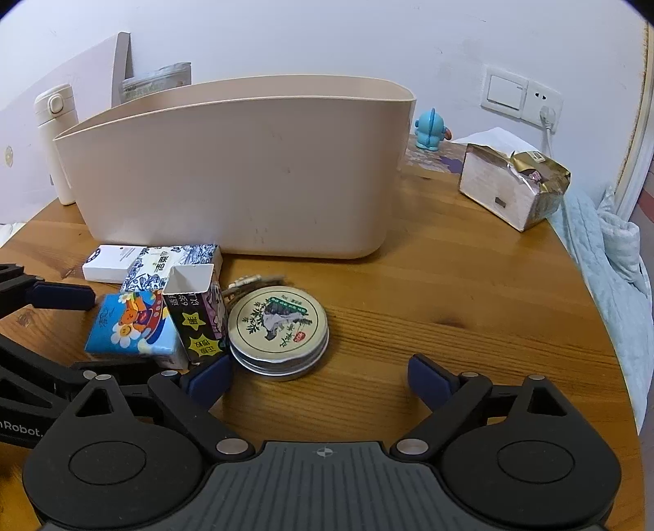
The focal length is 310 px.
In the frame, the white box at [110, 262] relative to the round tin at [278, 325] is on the left.
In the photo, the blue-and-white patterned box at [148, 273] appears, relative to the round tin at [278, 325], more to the left.
